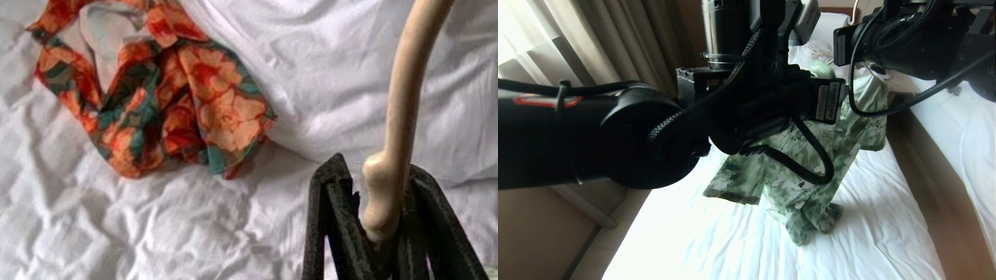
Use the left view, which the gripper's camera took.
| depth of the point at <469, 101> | 86.0 cm |
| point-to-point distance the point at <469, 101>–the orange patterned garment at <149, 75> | 44.9 cm |
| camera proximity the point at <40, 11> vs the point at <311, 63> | The point at <311, 63> |
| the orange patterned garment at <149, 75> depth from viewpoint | 89.9 cm |
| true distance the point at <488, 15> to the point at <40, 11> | 72.8 cm |
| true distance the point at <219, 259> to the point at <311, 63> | 29.9 cm |
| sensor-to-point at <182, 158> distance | 91.9 cm |
